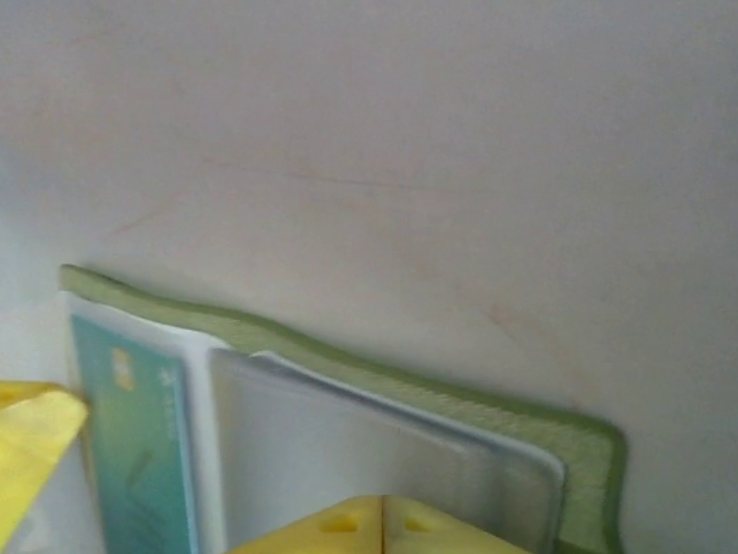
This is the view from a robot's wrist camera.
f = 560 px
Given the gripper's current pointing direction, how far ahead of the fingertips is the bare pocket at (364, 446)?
The bare pocket at (364, 446): 19 mm.
